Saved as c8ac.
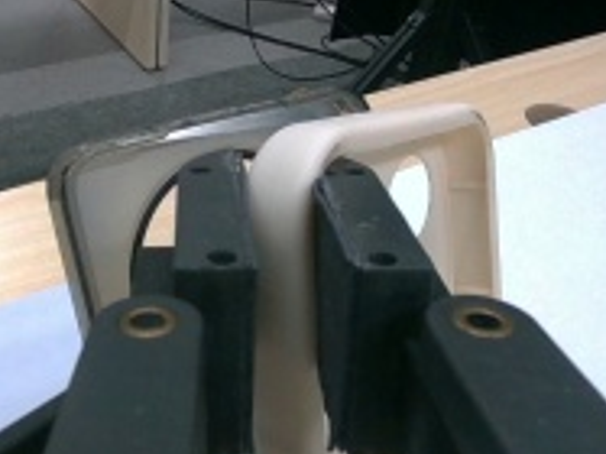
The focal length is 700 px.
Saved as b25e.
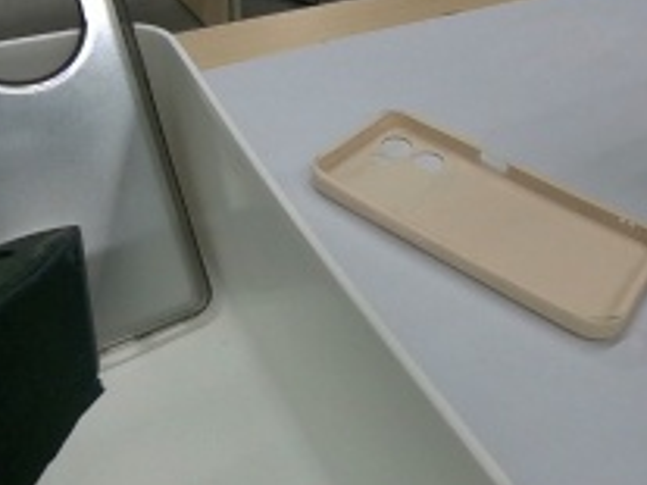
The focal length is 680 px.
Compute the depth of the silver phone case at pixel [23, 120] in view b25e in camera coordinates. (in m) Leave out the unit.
0.24
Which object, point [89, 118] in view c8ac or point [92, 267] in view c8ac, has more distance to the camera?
point [89, 118] in view c8ac
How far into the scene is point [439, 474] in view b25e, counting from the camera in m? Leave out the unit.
0.15
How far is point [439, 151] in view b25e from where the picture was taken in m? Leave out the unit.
0.37
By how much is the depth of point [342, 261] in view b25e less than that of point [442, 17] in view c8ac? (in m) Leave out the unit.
1.18
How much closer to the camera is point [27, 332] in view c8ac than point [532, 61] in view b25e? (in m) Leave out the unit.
0.20
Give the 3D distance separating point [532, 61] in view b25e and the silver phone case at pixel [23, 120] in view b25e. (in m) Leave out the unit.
0.35
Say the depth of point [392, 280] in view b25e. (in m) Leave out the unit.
0.30
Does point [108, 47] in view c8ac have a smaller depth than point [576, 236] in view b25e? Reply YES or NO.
NO
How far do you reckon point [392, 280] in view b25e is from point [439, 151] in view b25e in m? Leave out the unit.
0.10
